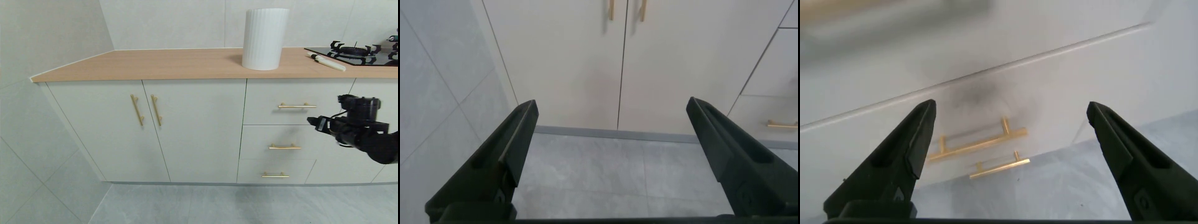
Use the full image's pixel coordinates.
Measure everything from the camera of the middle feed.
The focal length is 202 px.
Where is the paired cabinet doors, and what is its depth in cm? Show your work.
Position in the image: (617, 62)
Endpoints: (506, 66), (753, 66)
Size in pixels = 753 - 506 = 247 px
True size: about 81.7 cm
Depth = focal length * true size / size in pixels = 202 * 81.7 / 247 = 66.8 cm
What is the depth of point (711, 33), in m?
0.57
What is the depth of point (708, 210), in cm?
74.7
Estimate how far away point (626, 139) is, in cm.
101.3
